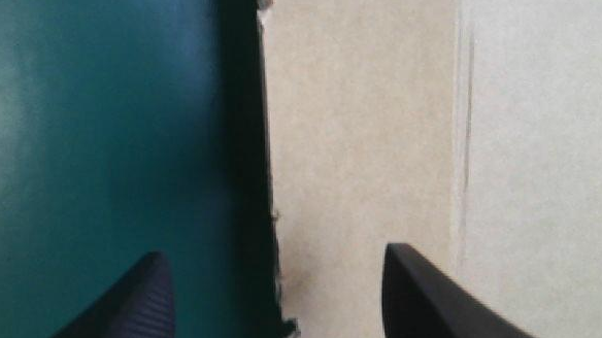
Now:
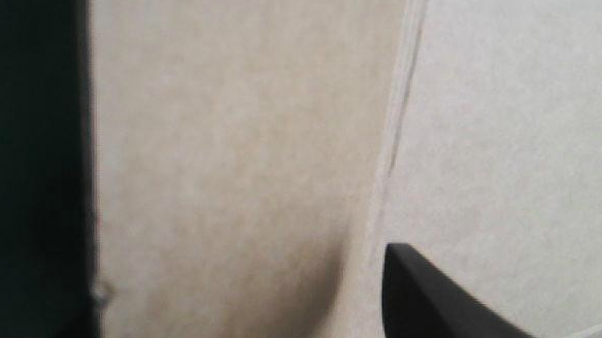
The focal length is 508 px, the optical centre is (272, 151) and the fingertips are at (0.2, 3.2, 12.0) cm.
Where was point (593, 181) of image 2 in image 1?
out of view
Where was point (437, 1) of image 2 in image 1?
[480, 62]
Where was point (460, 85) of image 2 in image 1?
[513, 120]
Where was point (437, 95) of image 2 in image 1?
[494, 129]
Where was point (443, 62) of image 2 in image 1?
[494, 104]
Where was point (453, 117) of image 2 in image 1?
[512, 145]
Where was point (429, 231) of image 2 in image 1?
[510, 238]
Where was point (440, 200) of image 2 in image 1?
[515, 212]
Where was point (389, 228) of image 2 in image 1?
[472, 233]
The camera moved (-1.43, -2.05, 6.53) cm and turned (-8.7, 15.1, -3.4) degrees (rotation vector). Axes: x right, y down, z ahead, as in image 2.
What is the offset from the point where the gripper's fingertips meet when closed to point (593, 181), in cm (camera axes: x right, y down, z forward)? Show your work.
Match in image 1: out of view, so can't triangulate
Depth: about 19.7 cm
Right of the camera: about 12.3 cm
Down from the camera: about 1.1 cm
From the fingertips = (right, down, depth) - fingertips = (12.3, 1.1, 19.7) - (0.2, 3.2, 12.0) = (12.1, -2.1, 7.7) cm
Between the fingers? no
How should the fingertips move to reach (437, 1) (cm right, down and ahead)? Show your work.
Match in image 1: (480, 62)
Lens distortion: small
With the camera's turn undone = (480, 62) rotated by (8.7, -15.1, 3.4) degrees = (347, -3)
Shift in x = 347 - 437 = -90 px
Pixels from centre = 347 - 272 = 75 px
Depth = (focal length * move right - pixels from centre * move ahead) / shift = (508 * (-1.43) - 75 * 6.53) / (-90) = (-726.44 - 489.75) / (-90) = -1216.19 / (-90) = 13.5 cm
Right of the camera = (x - centre x) * depth / focal length = (437 - 272) * 13.5 / 508 = 4.4 cm
Down from the camera = (y - centre y) * depth / focal length = (1 - 151) * 13.5 / 508 = -4.0 cm
From the fingertips = (right, down, depth) - fingertips = (4.4, -4.0, 13.5) - (0.2, 3.2, 12.0) = (4.2, -7.2, 1.5) cm
Between the fingers? no
